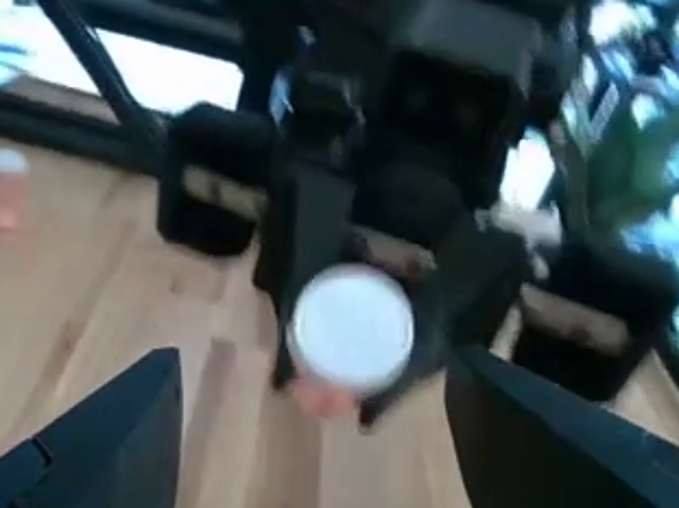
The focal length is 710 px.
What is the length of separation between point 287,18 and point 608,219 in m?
0.580

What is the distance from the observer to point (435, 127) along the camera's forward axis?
0.264m

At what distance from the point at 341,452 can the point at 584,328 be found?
23.7cm

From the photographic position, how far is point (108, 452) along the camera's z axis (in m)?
0.069

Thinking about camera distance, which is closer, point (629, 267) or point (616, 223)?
point (629, 267)

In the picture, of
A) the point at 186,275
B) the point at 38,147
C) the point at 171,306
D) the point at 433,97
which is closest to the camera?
the point at 433,97

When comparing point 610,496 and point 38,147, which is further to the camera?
point 38,147

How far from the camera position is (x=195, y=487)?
0.404 m

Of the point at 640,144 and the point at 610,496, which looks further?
the point at 640,144

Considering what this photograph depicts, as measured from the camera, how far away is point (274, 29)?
1.007 m

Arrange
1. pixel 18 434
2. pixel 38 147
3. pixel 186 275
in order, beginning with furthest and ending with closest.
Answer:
pixel 38 147 > pixel 186 275 > pixel 18 434

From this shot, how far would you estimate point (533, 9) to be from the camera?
28.0cm

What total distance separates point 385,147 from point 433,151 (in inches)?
0.69

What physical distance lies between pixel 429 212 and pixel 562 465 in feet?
0.625

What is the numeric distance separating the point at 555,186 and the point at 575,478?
0.570 m

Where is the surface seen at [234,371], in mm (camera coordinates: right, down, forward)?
(-75, 84, 498)

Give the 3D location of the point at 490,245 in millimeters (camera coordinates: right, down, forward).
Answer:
(52, -3, 259)

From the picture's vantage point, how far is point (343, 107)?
27.2cm

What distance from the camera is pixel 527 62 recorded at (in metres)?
0.257

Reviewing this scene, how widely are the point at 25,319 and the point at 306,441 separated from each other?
0.212m

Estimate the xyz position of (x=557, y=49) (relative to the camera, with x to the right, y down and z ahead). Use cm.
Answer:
(7.9, -7.6, 27.1)

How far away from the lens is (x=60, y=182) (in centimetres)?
64.2

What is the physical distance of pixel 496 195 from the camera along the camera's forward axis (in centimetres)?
27.6
